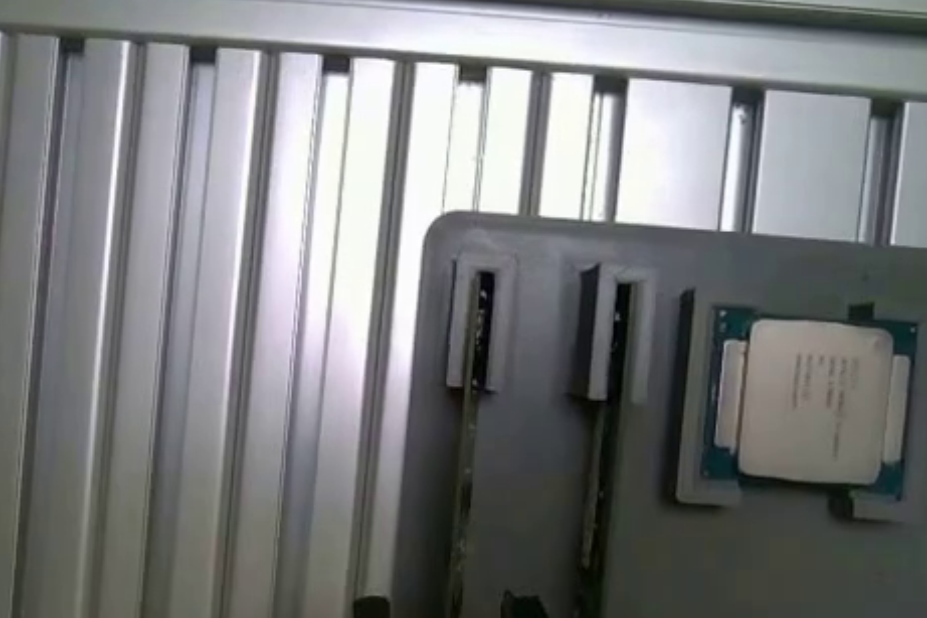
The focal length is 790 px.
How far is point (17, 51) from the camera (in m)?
0.24
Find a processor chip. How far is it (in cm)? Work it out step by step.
Location: (817, 377)
Opposite edges: (810, 482), (822, 323)
Size in pixels = √((822 − 810)² + (482 − 323)²) = 159 px
Real size ≈ 4.2 cm
Distance from the camera = focal length × real size ÷ size in pixels = 790 × 4.2 ÷ 159 = 20.9 cm
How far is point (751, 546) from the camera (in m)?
0.22
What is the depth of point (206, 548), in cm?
23.6
